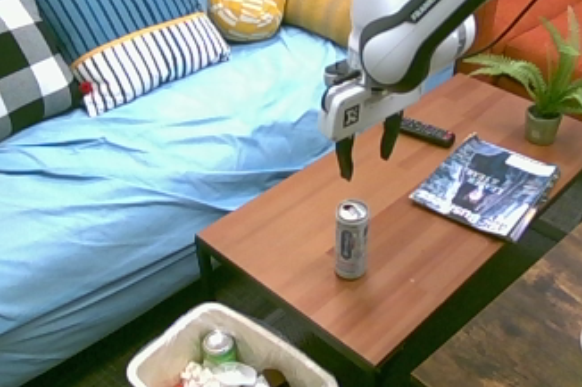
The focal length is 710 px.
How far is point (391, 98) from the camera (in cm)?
108.4
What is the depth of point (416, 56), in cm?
84.8
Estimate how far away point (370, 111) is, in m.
1.06
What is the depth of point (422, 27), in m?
0.83
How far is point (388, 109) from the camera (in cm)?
109.0
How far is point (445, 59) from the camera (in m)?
0.91
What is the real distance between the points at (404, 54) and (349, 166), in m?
0.30
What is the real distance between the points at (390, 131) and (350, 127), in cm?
12.0
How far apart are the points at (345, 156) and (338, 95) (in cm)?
12.5
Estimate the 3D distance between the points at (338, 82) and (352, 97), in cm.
3.1
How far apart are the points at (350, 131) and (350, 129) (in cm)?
0.3
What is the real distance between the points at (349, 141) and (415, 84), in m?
0.22
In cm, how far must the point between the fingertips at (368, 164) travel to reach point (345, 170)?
5.2
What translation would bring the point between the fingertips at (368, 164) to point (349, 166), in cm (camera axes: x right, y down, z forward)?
-3.3, 0.2, -4.9
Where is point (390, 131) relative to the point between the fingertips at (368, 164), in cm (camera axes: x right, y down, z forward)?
3.4, -5.5, -1.1
